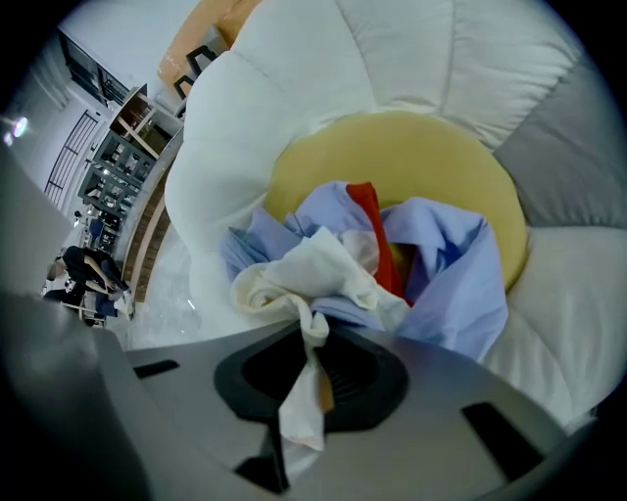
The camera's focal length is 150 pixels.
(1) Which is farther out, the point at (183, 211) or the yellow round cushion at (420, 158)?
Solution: point at (183, 211)
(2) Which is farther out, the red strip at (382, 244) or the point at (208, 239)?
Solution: point at (208, 239)
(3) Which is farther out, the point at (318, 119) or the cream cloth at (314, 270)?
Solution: point at (318, 119)
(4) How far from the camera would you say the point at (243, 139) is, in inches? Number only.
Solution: 6.6
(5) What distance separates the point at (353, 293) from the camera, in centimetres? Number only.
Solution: 10.2
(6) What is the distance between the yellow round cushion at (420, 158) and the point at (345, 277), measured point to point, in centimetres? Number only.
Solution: 14.6
